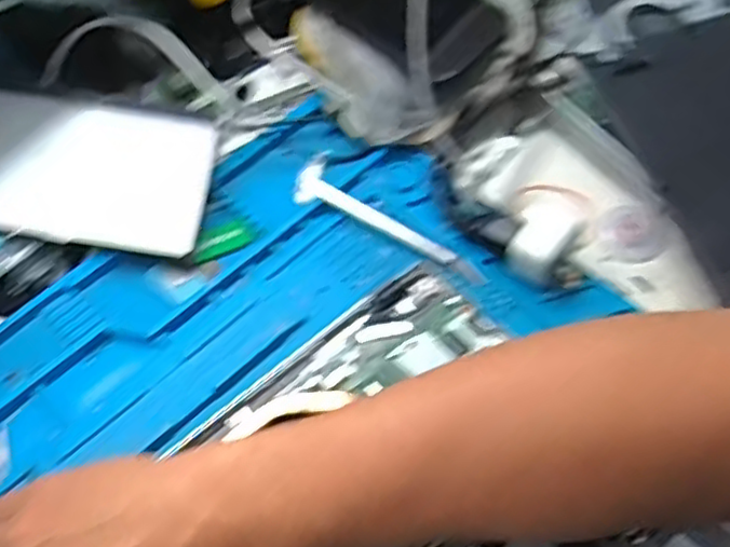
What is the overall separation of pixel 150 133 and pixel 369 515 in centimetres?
32.6

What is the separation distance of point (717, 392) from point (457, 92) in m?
0.318

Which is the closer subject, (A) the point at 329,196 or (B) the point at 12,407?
(B) the point at 12,407

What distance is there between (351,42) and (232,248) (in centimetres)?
17.1

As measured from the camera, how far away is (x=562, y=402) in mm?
293

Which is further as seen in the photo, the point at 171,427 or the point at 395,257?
the point at 395,257

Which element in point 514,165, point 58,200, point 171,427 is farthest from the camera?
point 514,165

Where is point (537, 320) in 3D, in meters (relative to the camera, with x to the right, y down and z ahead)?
(0.106, 0.033, 0.476)

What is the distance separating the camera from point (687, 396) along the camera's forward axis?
290 mm

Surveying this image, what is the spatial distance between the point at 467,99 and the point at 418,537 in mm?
345

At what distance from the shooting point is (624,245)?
0.514 metres

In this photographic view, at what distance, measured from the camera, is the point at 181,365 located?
1.448ft

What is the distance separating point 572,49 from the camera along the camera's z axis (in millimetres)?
600

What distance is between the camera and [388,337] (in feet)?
1.479

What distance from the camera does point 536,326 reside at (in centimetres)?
47.3

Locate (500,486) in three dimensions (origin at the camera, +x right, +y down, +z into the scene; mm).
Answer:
(53, 86, 290)

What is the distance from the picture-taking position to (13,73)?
1.894 feet

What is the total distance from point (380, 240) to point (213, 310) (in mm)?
124

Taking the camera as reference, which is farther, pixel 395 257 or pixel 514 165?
pixel 514 165

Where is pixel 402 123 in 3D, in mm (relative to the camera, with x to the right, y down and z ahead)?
(23, -101, 543)

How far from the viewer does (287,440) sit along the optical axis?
29.4 cm

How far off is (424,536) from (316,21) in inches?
15.76

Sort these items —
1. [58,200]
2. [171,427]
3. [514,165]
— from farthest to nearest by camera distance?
[514,165], [58,200], [171,427]
